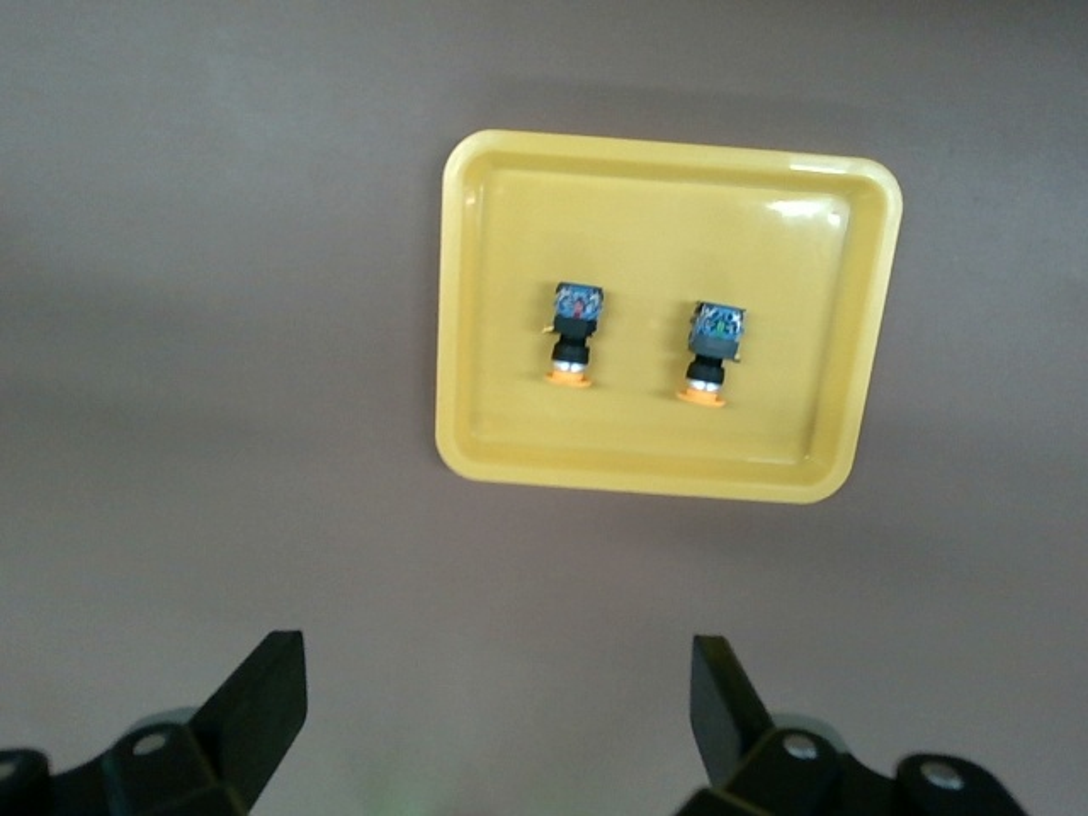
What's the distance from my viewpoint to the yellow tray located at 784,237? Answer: 19.9in
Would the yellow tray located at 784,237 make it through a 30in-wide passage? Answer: yes
